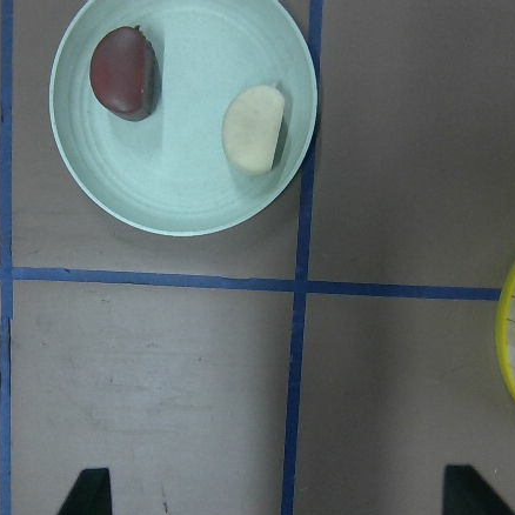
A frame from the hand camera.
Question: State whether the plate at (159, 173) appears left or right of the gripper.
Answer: Left.

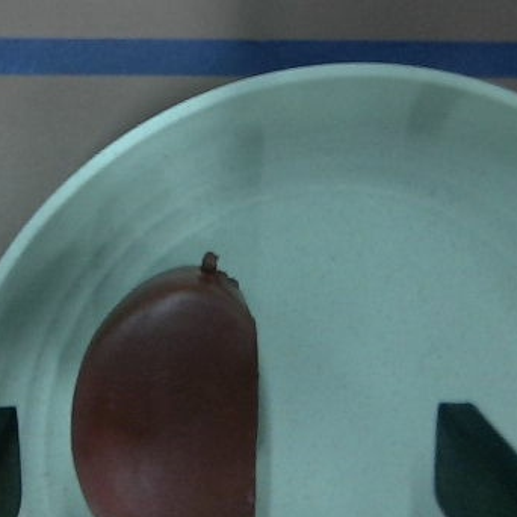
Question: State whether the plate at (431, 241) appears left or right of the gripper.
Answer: Right.

